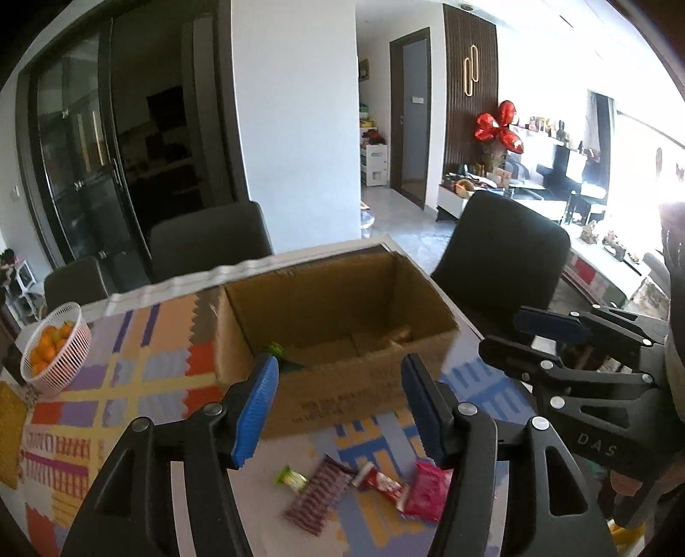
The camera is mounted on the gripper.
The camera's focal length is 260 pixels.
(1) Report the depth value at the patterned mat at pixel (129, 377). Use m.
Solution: About 0.350m from the camera.
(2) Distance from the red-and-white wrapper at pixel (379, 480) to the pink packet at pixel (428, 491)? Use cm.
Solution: Around 5.8cm.
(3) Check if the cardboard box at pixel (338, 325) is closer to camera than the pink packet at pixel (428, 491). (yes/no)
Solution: no
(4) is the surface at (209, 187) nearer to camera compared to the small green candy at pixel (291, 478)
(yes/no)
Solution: no
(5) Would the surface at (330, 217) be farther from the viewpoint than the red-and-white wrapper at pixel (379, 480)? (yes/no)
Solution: yes
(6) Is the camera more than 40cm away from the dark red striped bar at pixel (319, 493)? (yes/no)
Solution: no
